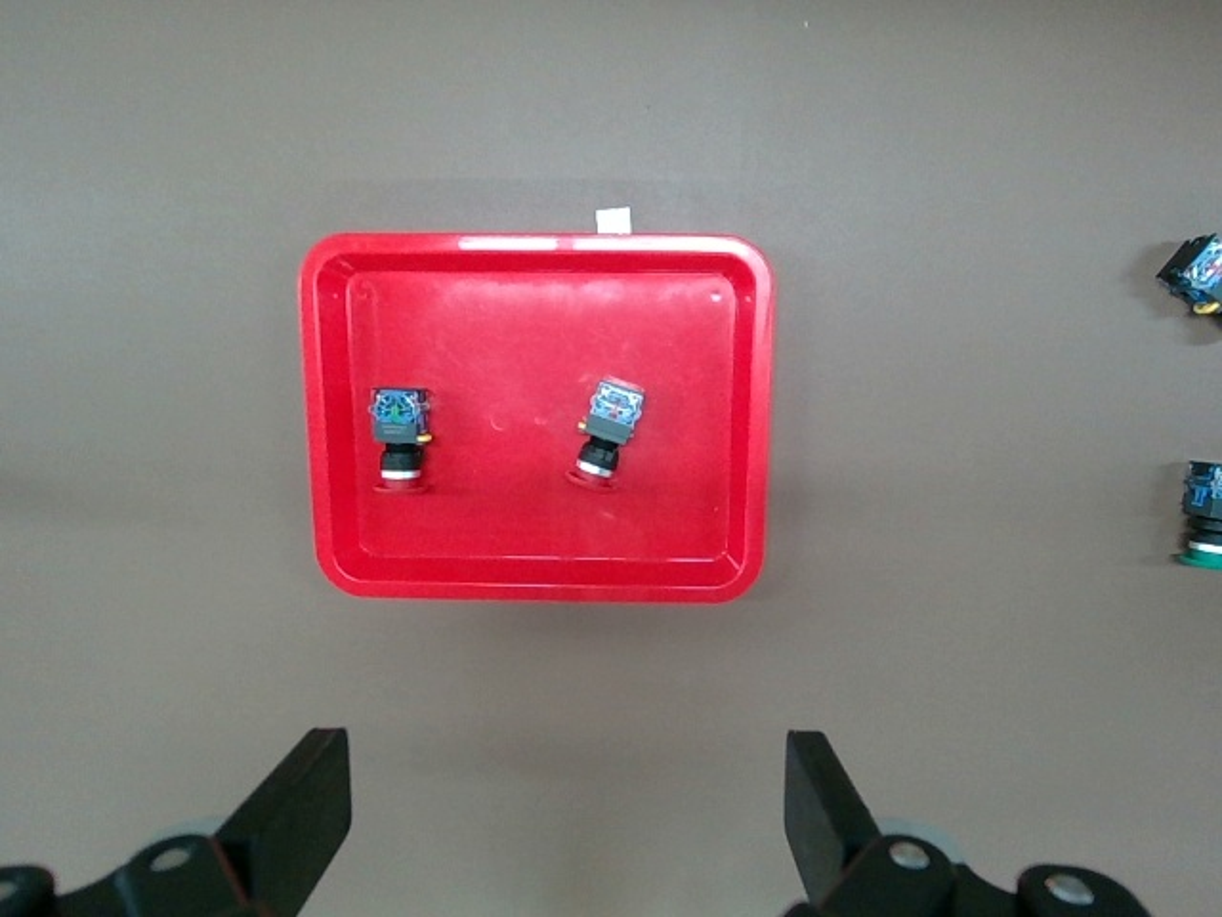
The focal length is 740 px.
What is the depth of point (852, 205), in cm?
52.4
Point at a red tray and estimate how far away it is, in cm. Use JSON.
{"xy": [506, 325], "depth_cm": 54.1}
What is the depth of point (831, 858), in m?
0.12
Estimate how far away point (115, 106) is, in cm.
52.0
